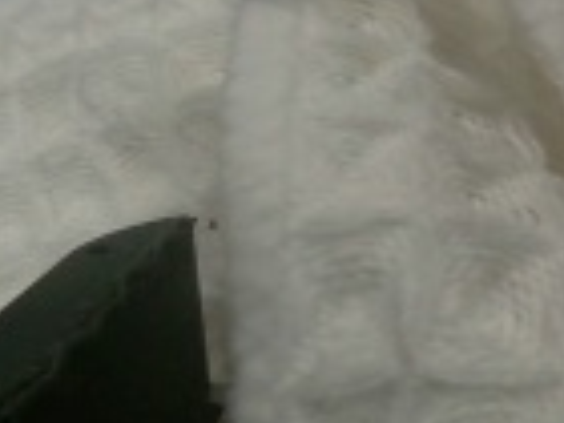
The photo places pixel (110, 408) at a depth of 80 mm.
As the crow flies, pixel (147, 312) to pixel (138, 412) is 9 mm.
The photo places pixel (138, 412) at a depth of 84 mm.
Measured from the camera, pixel (147, 312) is 86 mm away.
